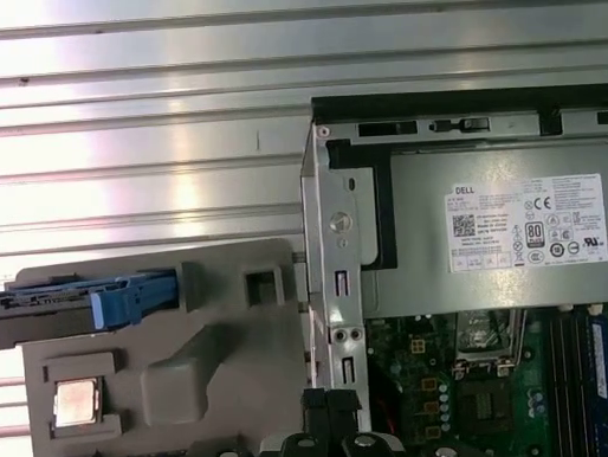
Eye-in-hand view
> Using depth, how far is the spot at 573,435 from the disk at 75,300?
364 mm
> What depth would a depth sensor at the camera report for the disk at 75,300?
219 mm
> Depth estimate for the spot at 90,237, please.
374 mm
